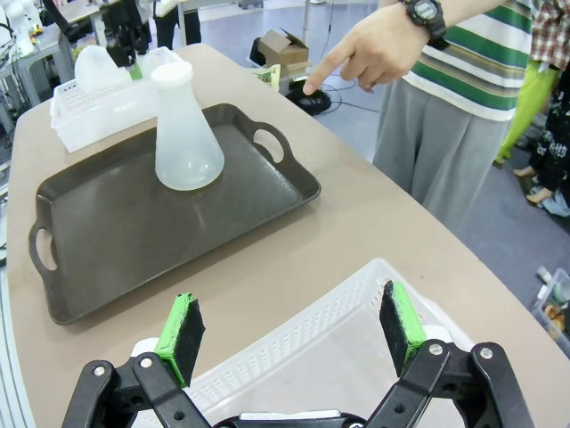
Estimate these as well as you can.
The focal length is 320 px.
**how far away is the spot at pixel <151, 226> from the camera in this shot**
Roughly 41.3 cm

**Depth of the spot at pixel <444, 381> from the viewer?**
Roughly 8.3 cm

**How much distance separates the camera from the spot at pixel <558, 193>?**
Roughly 164.2 cm

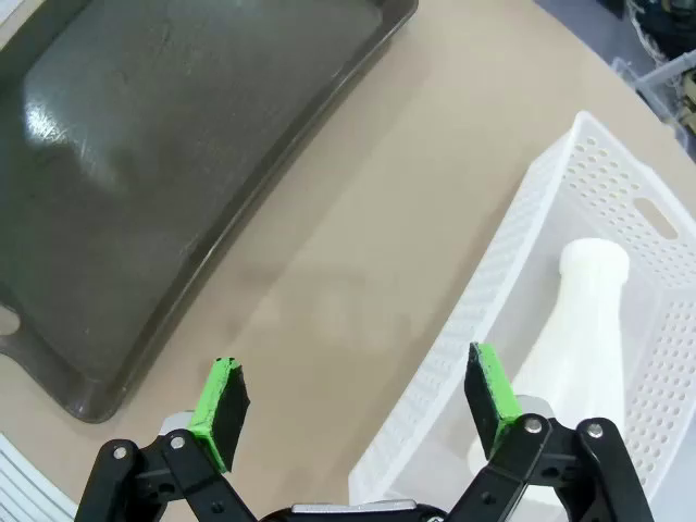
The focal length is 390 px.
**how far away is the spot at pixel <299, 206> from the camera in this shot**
Roughly 25.2 cm

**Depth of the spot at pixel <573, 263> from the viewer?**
Roughly 23.5 cm

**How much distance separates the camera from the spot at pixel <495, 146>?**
Roughly 27.4 cm

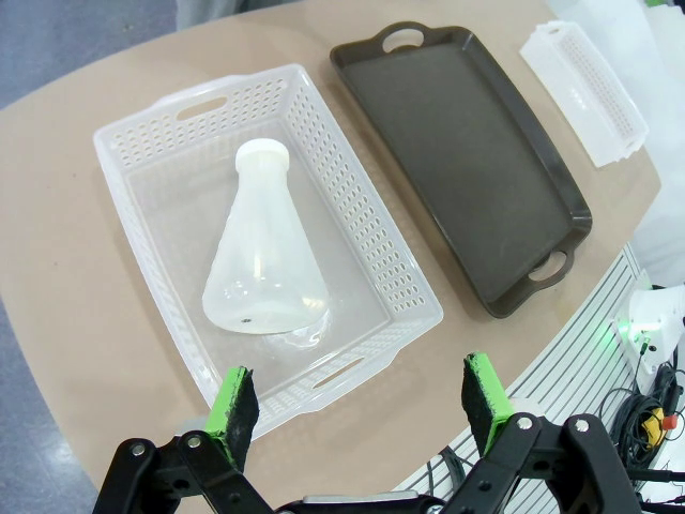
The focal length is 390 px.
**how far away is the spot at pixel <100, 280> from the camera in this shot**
Roughly 32.3 cm

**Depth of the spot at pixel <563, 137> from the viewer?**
Roughly 58.7 cm

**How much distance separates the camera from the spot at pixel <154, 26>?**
Roughly 132.6 cm

